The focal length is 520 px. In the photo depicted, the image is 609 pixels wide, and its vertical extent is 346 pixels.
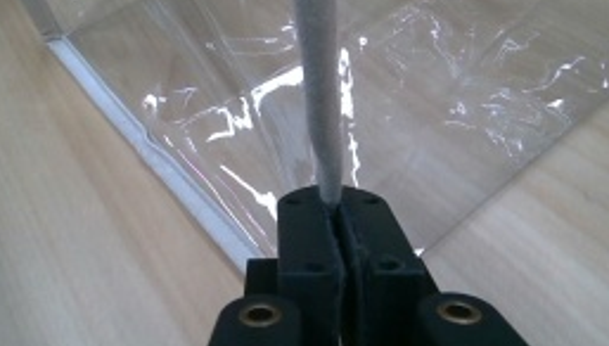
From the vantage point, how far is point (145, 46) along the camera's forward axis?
0.25 m

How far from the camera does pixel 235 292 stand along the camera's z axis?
0.18 m

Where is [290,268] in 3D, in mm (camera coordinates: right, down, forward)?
(-2, 15, 78)

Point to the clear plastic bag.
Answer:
[494, 60]

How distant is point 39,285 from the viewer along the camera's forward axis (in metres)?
0.19

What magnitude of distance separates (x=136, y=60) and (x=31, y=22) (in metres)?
0.07

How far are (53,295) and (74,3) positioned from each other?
0.16m

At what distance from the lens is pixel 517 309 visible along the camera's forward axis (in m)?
0.17

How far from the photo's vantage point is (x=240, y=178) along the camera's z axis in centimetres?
20.7

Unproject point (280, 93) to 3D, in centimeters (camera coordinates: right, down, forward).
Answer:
(-1.1, -3.5, 23.1)

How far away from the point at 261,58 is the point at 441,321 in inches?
7.60

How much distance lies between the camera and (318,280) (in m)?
0.08

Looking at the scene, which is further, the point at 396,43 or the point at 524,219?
the point at 396,43

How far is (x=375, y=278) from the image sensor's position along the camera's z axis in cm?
7.6

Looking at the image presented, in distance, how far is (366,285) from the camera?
0.254 feet

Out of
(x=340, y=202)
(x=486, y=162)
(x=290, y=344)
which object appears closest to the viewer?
(x=290, y=344)

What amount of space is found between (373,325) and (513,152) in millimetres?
154

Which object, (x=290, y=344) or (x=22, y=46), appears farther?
(x=22, y=46)
